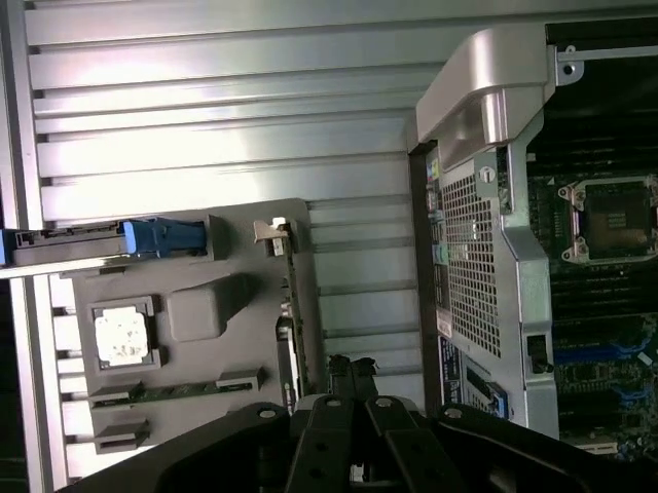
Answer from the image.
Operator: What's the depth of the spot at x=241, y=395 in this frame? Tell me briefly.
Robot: Around 14.6in.
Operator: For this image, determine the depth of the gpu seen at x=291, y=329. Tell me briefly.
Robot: 11.6in.
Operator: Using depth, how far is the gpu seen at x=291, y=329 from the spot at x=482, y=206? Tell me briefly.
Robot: About 6.1in.
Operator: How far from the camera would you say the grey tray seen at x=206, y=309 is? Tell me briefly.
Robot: Approximately 8.9in.
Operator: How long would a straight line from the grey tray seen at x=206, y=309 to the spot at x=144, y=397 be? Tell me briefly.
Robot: About 6.9in.
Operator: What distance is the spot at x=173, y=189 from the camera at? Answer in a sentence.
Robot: It's 14.5in away.
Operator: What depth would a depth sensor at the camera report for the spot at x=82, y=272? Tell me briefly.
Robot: Somewhere near 12.8in.
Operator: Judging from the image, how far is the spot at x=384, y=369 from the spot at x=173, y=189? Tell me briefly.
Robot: Roughly 10.1in in a straight line.
